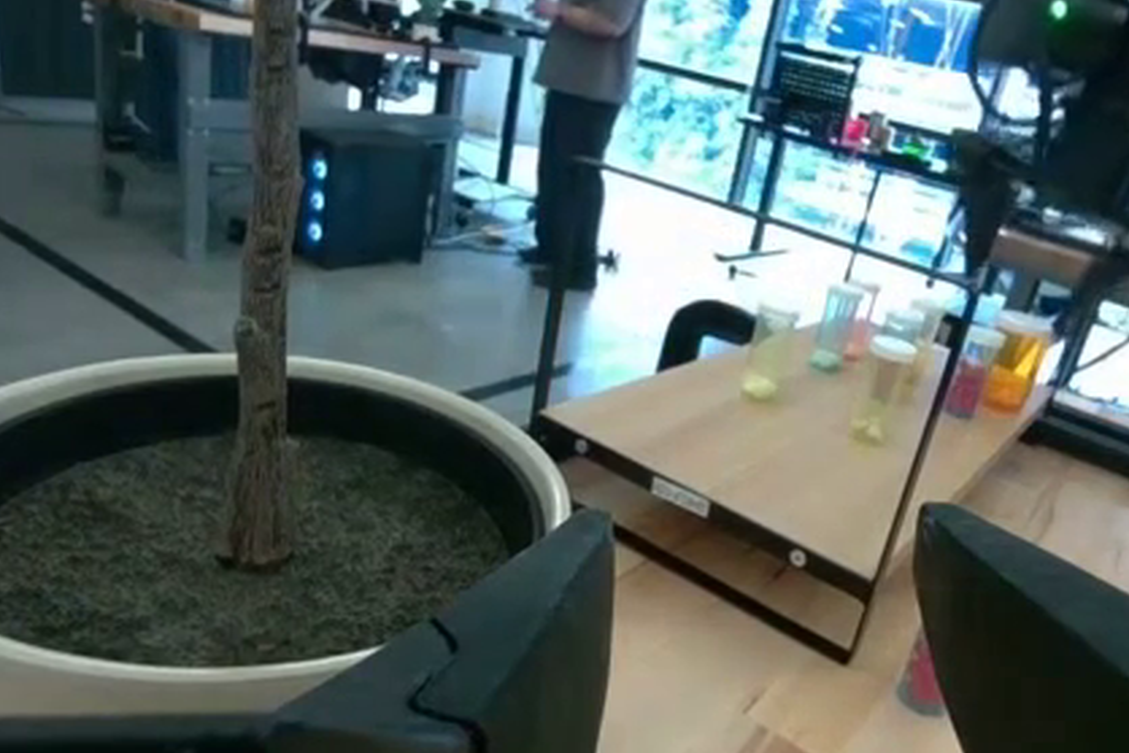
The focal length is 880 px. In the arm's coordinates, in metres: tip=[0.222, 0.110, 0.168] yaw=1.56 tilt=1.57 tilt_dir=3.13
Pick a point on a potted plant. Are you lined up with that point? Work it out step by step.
Potted plant: pixel (190, 524)
Where the gripper would land, going straight down: below the picture
Gap right in the picture ≈ -0.108 m
Gap up in the picture ≈ 0.073 m
Picture right, in the arm's axes = (cos(yaw), sin(yaw)) = (cos(1.56), sin(1.56)) = (0.011, 1.000)
Picture up, in the arm's axes = (-sin(yaw), cos(yaw)) = (-1.000, 0.011)
Move = gap right * picture right + gap up * picture up = -0.108 * (0.011, 1.000) + 0.073 * (-1.000, 0.011) = (-0.074, -0.107) m
New position = tip + move = (0.222, 0.110) + (-0.074, -0.107) = (0.148, 0.003) m
Distance to move = sqrt((-0.074)^2 + (-0.107)^2) = 0.130 m
Lined up (within 0.02 m)? 0.130 >= 0.02, so no
